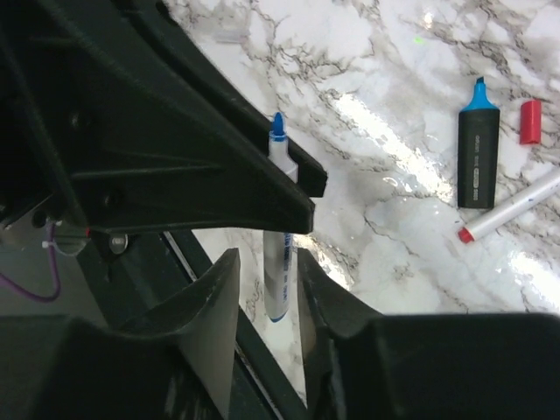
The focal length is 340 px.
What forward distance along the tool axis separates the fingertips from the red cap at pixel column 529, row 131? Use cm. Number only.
11.7
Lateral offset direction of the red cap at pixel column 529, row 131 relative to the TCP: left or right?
right
